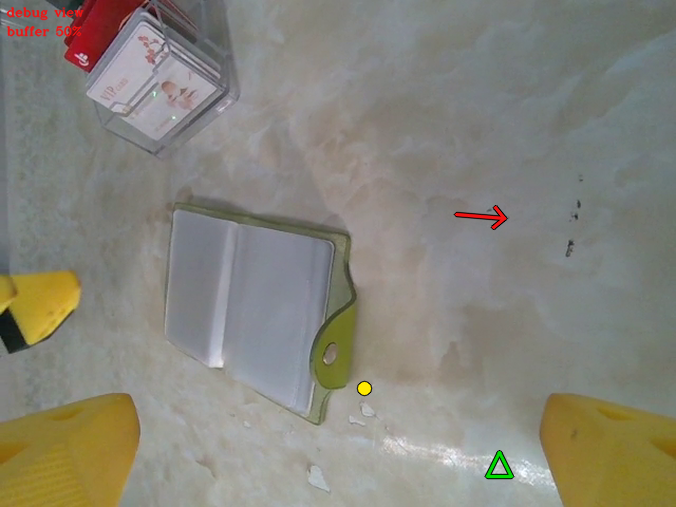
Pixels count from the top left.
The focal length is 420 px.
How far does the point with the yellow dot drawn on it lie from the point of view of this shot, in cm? It's 21 cm away.
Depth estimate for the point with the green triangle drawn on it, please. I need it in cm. The point with the green triangle drawn on it sits about 17 cm away.
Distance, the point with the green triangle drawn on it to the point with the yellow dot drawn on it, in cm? I'd say 7 cm.
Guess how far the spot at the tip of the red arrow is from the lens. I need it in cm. The depth is 17 cm.
